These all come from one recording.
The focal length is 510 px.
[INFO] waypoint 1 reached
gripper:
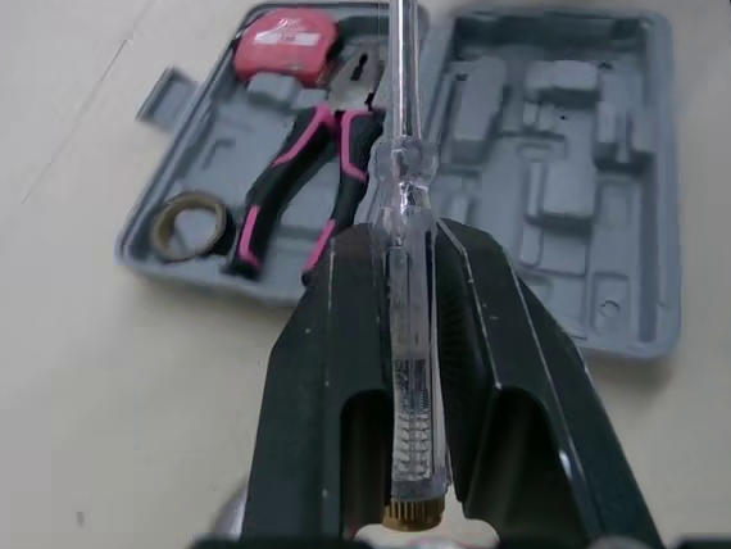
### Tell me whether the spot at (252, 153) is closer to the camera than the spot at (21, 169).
yes

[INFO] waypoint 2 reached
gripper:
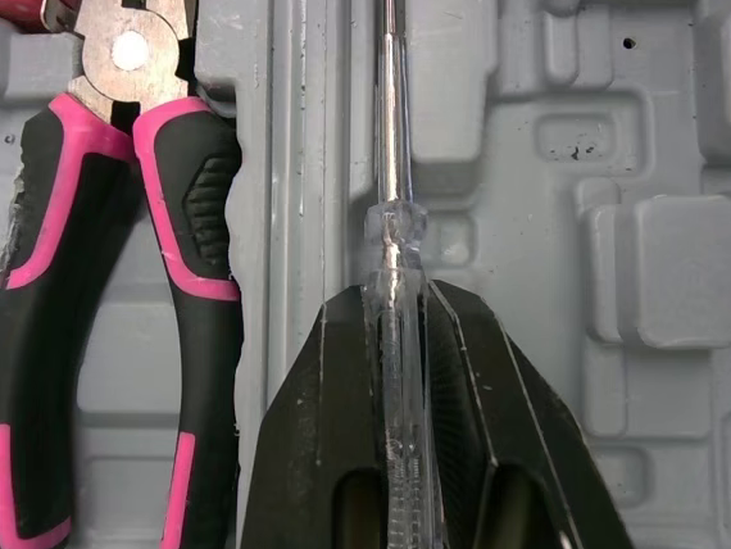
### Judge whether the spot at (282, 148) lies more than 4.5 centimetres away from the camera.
yes

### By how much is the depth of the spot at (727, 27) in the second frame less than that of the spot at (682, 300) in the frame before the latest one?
9.9 centimetres

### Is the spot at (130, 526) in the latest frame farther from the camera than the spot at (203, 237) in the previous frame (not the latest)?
no

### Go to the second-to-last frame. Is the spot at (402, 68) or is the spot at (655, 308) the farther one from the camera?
the spot at (655, 308)

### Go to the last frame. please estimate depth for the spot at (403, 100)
roughly 10.5 centimetres

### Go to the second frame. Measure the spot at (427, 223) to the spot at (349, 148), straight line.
roughly 2.3 centimetres

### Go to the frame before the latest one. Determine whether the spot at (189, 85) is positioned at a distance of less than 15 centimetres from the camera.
no

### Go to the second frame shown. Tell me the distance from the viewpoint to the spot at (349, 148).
roughly 10.5 centimetres

